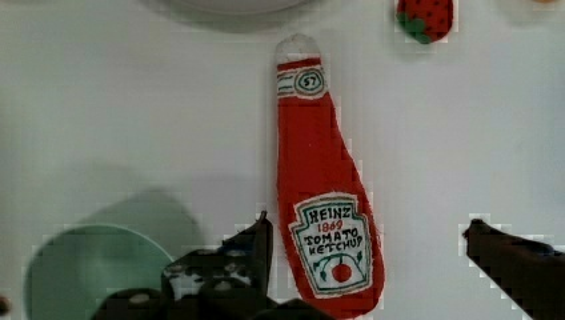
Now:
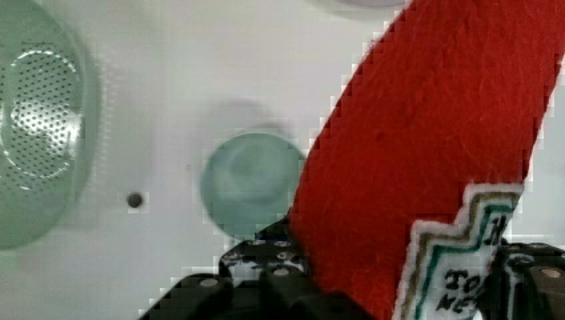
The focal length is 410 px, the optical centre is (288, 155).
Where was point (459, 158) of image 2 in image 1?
moved
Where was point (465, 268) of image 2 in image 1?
moved
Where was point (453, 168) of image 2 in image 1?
moved
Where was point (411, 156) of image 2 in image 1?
moved
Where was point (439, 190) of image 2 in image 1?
moved
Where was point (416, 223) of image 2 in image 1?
moved
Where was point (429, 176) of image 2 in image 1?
moved
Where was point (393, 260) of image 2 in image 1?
moved
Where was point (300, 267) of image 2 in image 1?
on the gripper
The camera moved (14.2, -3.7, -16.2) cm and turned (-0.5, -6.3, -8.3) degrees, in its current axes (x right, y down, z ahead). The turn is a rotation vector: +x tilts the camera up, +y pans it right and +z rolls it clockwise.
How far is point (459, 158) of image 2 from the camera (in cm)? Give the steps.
Same point in image 1: it moved, so can't triangulate
Depth by eye ~ 10.3 cm
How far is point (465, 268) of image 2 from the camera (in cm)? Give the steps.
Same point in image 1: it moved, so can't triangulate
Depth by eye ~ 11.4 cm
